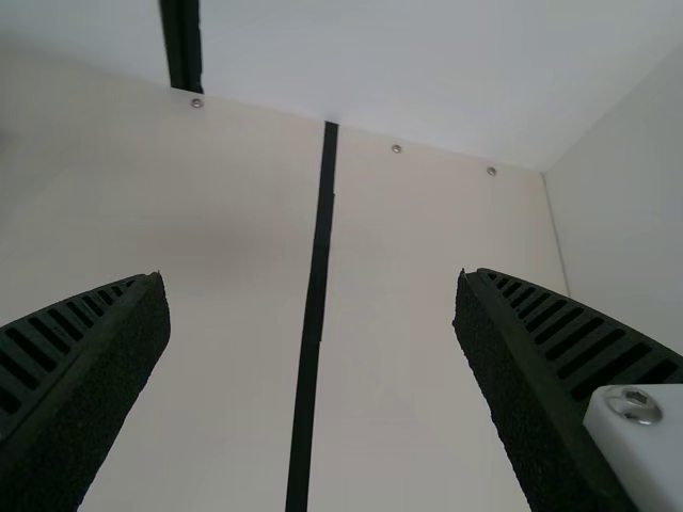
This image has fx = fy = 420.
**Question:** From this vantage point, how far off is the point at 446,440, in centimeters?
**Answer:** about 39.4 centimeters

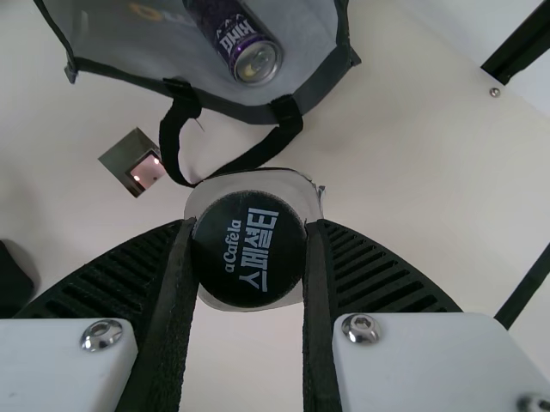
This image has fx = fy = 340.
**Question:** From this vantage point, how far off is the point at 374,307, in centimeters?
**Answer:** about 7.8 centimeters

